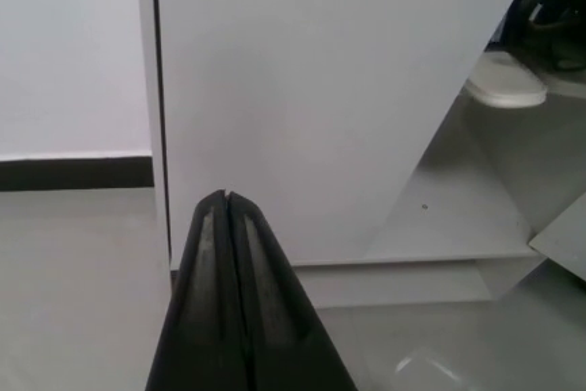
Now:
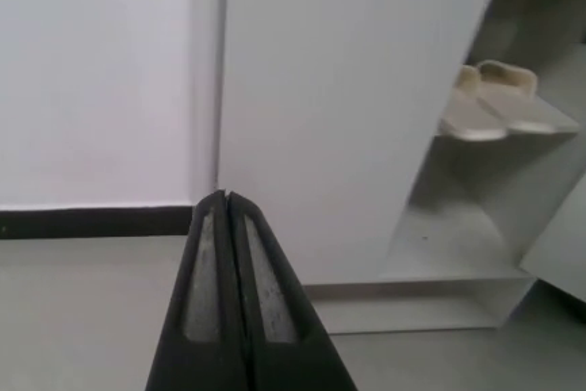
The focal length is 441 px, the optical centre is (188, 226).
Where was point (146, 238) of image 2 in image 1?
[109, 193]
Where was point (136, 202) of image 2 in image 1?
[94, 151]
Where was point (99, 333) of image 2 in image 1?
[51, 308]
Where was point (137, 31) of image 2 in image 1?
out of view
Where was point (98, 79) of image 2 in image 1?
[29, 1]
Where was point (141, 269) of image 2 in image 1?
[101, 231]
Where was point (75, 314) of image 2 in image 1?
[24, 285]
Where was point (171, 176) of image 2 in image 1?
[133, 122]
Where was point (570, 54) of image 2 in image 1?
out of view
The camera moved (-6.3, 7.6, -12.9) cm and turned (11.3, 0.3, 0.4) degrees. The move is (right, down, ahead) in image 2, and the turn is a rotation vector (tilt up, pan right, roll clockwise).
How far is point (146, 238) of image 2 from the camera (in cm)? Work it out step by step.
Same point in image 1: (109, 193)
Lens distortion: small
Corrected for the turn = (109, 193) rotated by (-11.3, -0.3, -0.4) degrees = (106, 281)
Disparity in y = 281 − 238 = 43 px
Pixels from centre = 281 − 226 = 55 px
Depth = (focal length × move down − pixels from centre × move ahead) ÷ disparity = (441 × 7.6 − 55 × (-12.9)) ÷ 43 = (3351.6 − (-709.5)) ÷ 43 = 4061.1 ÷ 43 = 94.4 cm
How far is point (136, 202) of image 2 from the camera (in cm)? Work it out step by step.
Same point in image 1: (94, 151)
Lens distortion: small
Corrected for the turn = (94, 151) rotated by (-11.3, -0.3, -0.4) degrees = (93, 239)
Disparity in x = 93 − 136 = -43 px
Pixels from centre = 93 − 188 = -95 px
Depth = (focal length × move right − pixels from centre × move ahead) ÷ disparity = (441 × (-6.3) − (-95) × (-12.9)) ÷ (-43) = (-2778.3 − 1225.5) ÷ (-43) = -4003.8 ÷ (-43) = 93.1 cm
